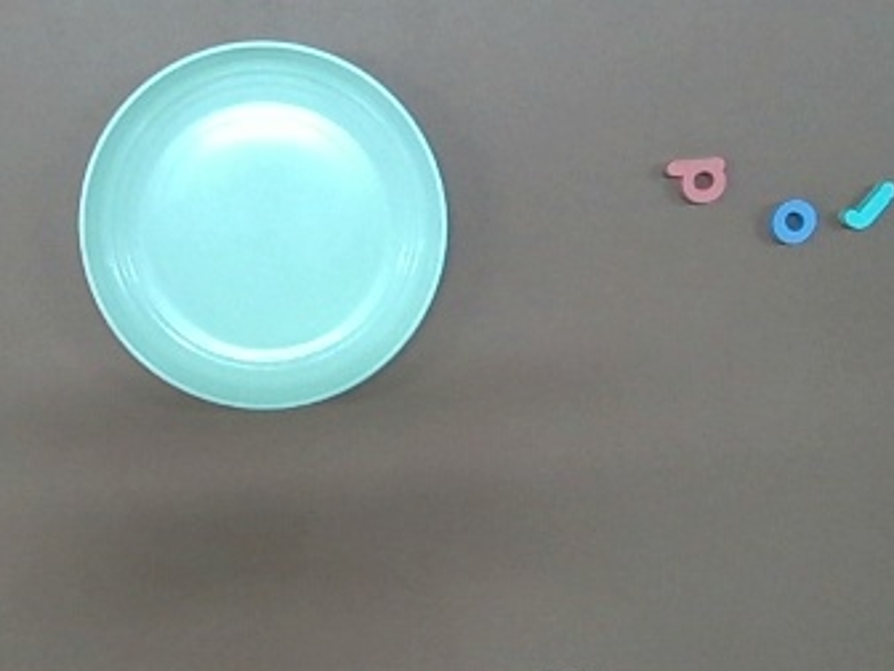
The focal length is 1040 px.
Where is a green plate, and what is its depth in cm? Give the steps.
Position in the image: (264, 198)
Edges: (263, 43), (263, 408)
Apparent span = 408 - 43 = 365 px
Actual span ≈ 19.7 cm
Depth = focal length × actual span / apparent span = 1040 × 19.7 / 365 = 56.1 cm
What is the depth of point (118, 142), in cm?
55.1
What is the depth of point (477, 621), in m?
0.616
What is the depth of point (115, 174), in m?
0.557
